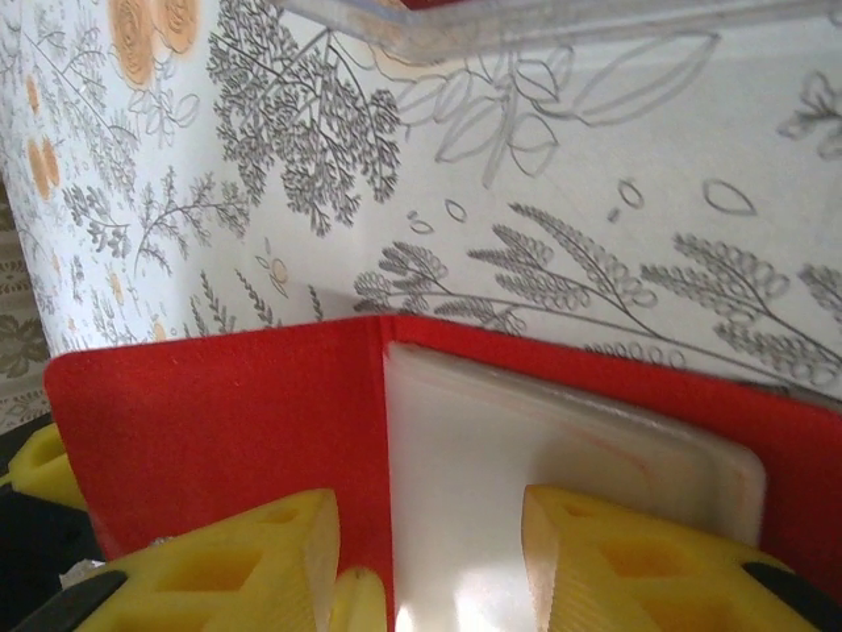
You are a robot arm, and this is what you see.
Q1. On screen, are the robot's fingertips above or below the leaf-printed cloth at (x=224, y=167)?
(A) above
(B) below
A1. (B) below

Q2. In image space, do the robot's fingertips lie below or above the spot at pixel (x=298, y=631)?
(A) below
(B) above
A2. (B) above

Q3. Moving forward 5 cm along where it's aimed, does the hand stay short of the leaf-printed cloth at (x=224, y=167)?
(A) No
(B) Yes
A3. (B) Yes

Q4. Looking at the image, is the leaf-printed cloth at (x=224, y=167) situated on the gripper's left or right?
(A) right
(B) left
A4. (B) left

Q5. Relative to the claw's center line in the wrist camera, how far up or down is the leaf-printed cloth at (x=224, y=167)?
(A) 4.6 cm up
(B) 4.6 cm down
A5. (A) 4.6 cm up

